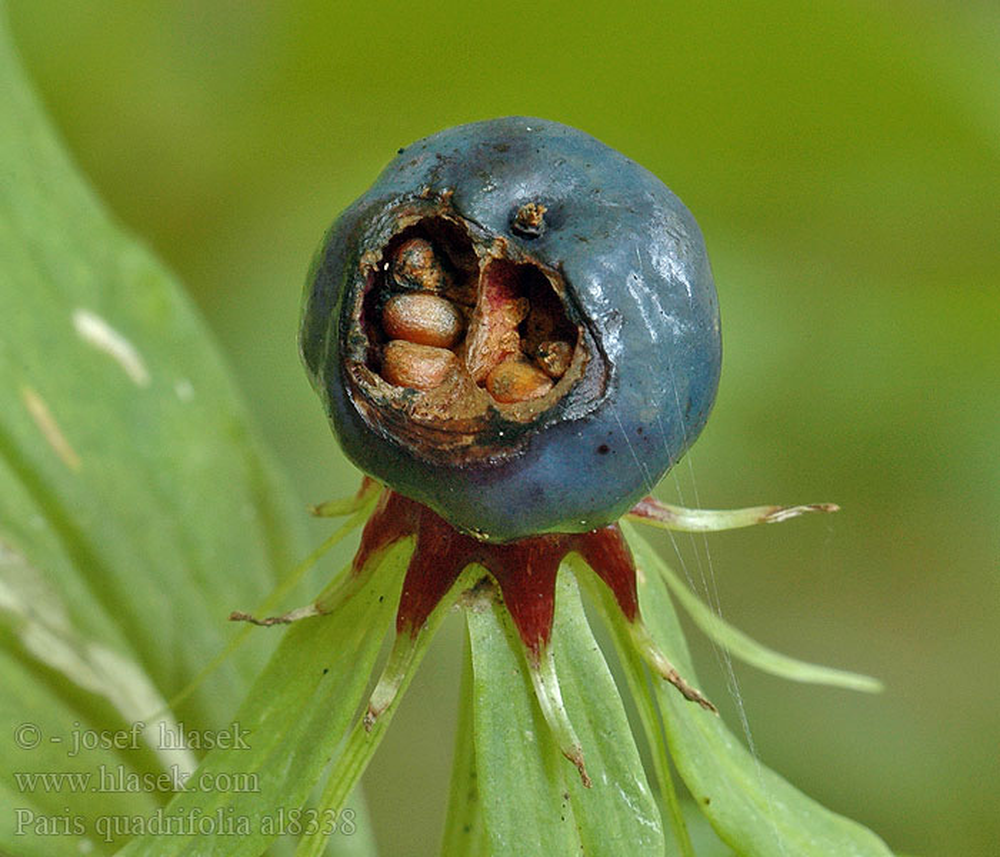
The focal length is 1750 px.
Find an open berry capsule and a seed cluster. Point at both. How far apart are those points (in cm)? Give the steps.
Open berry capsule: at (515, 329), depth: about 4.5 cm
Seed cluster: at (472, 326), depth: about 4.5 cm
Offset across the image: about 0.1 cm
Depth offset = 4.5 - 4.5 = 0.0 cm
Straight-line distance = sqrt(offset across the image^2 + depth offset^2) = sqrt(0.1^2 + 0.0^2) = 0.1 cm
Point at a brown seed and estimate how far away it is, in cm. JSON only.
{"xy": [422, 319], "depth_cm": 4.5}
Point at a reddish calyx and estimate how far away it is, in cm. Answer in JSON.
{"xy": [502, 562], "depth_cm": 4.9}
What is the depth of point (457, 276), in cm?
4.6
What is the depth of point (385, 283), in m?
0.05
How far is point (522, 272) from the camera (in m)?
0.04
